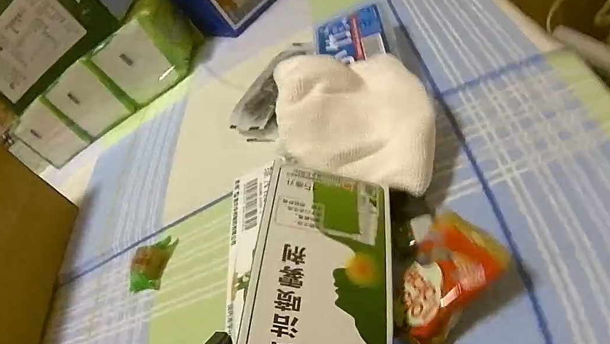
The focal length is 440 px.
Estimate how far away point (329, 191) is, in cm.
19.0
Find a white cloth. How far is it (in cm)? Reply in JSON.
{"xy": [360, 118], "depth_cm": 22.1}
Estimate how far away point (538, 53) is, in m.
0.232
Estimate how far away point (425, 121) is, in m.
0.211
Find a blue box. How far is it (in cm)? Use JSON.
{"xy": [354, 36], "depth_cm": 27.6}
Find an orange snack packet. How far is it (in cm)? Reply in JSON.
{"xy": [447, 282], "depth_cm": 16.4}
